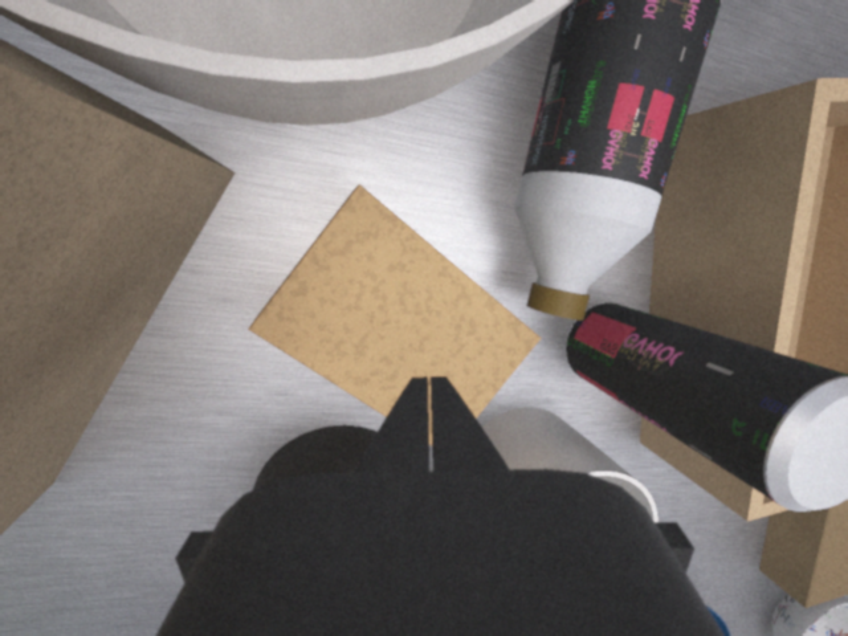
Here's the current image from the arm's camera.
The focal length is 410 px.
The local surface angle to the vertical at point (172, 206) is 0 degrees.
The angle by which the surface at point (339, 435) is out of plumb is 0 degrees.
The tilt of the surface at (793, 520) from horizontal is 90 degrees.
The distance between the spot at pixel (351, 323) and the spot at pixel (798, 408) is 17.1 cm.
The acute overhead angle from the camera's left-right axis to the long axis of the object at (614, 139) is 78 degrees.
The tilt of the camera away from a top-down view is 19 degrees.
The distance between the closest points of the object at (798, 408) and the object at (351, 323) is 3.7 cm.
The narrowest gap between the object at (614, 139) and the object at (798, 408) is 2.1 cm.
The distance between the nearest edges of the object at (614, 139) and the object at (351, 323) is 0.8 cm.
